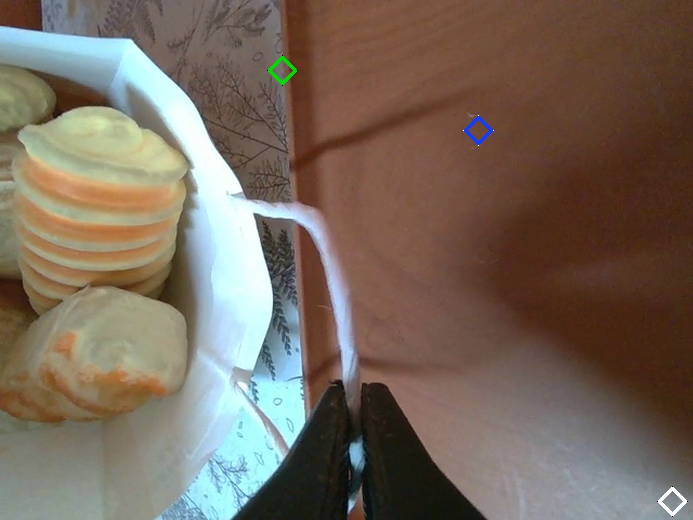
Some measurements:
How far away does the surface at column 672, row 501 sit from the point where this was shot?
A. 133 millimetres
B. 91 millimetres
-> B. 91 millimetres
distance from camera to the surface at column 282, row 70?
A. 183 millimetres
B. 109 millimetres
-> A. 183 millimetres
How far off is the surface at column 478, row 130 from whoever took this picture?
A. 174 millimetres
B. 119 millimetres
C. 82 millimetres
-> B. 119 millimetres
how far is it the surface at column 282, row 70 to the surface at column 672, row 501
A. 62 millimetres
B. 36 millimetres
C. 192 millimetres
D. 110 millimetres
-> C. 192 millimetres
